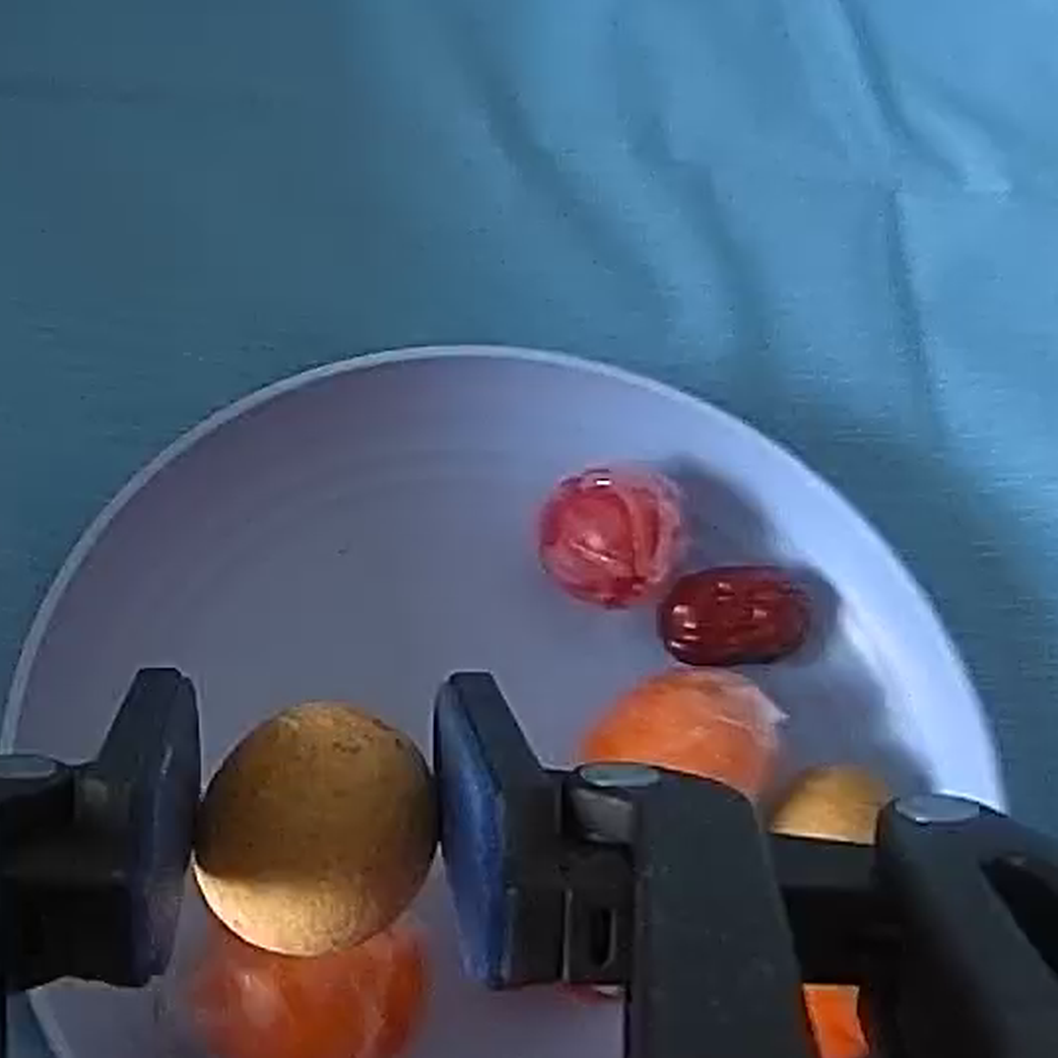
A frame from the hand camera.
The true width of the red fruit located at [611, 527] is 1.2 in.
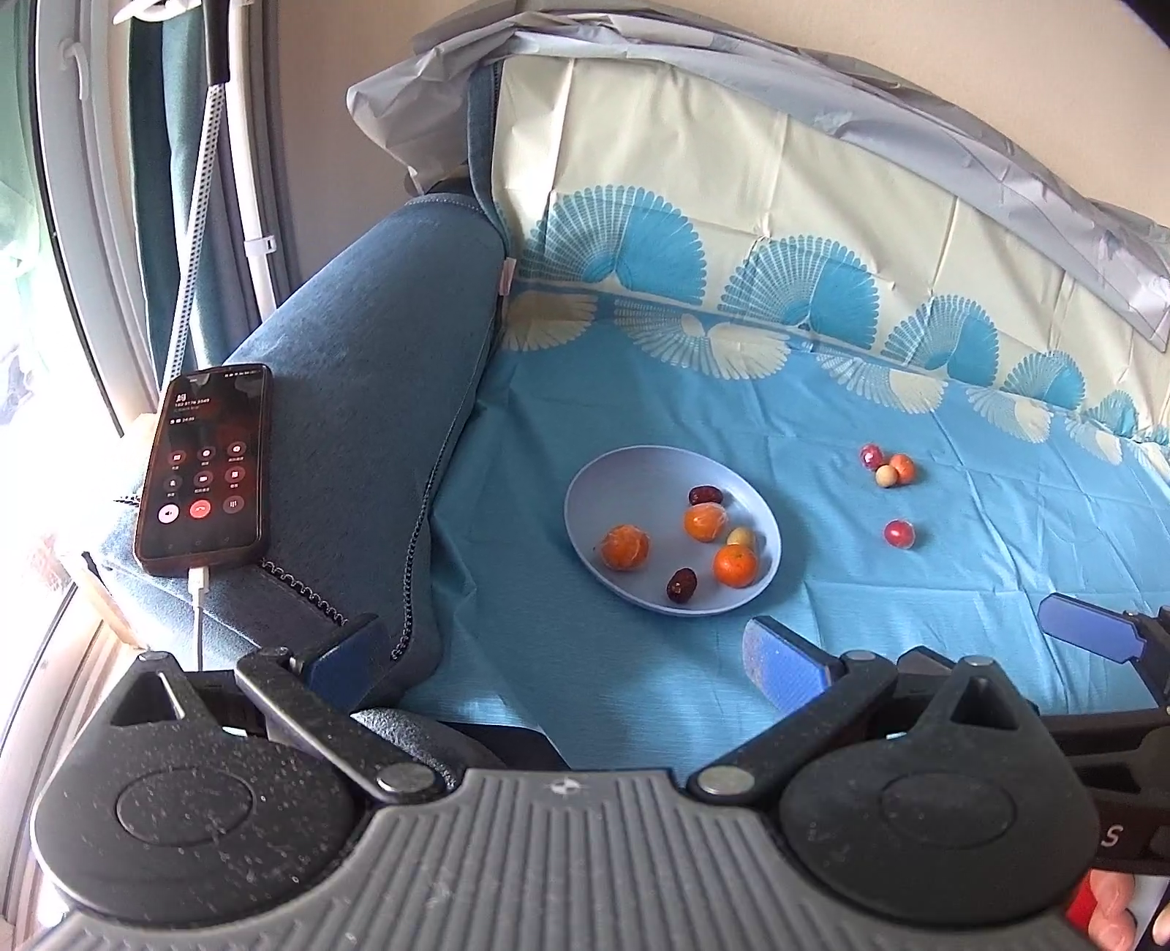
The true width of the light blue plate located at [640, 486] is 7.9 in.
